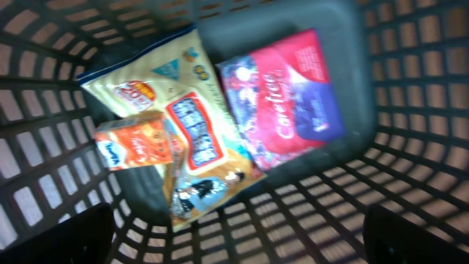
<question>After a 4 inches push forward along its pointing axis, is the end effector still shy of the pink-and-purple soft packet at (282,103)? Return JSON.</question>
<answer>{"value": true}</answer>
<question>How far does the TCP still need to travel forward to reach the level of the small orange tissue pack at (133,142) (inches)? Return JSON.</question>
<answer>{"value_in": 6.2}</answer>
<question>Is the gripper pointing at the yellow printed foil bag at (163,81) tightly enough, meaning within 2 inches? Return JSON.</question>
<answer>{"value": false}</answer>
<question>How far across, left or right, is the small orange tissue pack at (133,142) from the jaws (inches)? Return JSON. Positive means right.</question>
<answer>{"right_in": -4.4}</answer>
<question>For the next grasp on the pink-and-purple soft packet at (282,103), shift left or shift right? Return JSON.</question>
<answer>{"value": "right"}</answer>
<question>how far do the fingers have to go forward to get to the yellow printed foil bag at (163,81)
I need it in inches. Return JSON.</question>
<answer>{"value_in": 7.0}</answer>
